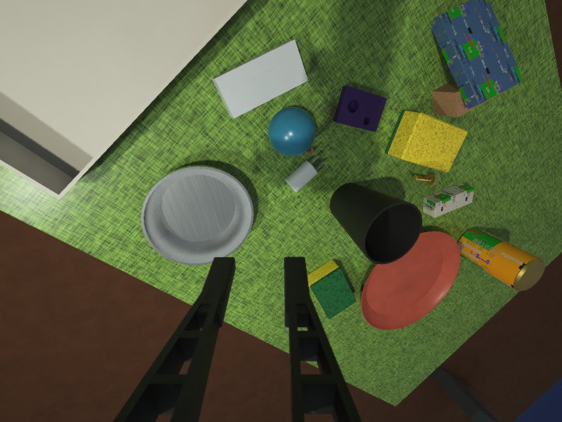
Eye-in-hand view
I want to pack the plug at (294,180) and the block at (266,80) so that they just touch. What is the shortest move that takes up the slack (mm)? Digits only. 94
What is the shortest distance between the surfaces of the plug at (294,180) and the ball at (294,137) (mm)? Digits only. 26
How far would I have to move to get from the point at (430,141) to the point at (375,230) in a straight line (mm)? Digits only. 146
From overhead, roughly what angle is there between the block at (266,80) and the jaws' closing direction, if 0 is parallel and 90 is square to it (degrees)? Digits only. 23
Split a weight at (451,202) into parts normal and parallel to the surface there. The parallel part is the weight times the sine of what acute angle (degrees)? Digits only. 0
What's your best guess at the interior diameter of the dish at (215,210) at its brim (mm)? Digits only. 124
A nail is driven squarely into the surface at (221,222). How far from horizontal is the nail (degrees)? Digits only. 90
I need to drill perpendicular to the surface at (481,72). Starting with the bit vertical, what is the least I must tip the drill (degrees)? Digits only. 26
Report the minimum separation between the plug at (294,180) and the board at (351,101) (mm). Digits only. 47
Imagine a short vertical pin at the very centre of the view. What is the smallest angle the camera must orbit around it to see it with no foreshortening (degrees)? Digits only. 59
